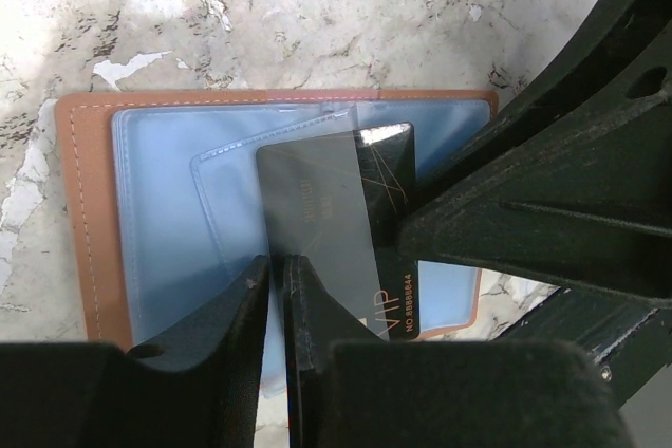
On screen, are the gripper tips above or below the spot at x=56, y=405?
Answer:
above
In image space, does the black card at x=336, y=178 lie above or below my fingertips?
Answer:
above
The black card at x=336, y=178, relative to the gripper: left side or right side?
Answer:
right
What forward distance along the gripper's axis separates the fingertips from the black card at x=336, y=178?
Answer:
2.4 centimeters
